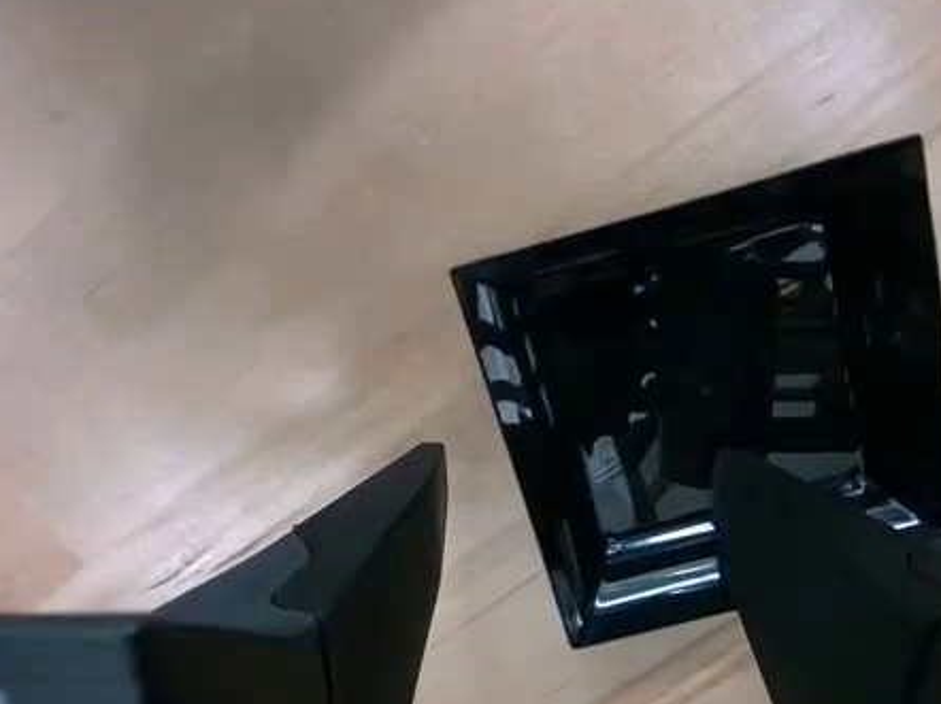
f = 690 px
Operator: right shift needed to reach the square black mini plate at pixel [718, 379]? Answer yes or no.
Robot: yes
